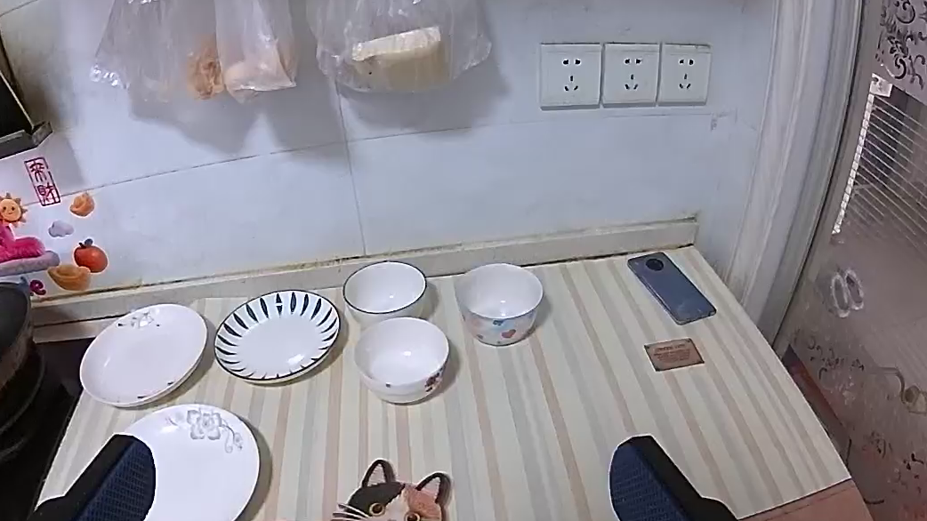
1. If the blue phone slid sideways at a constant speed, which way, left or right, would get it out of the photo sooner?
Right.
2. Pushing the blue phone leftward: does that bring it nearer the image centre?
Yes.
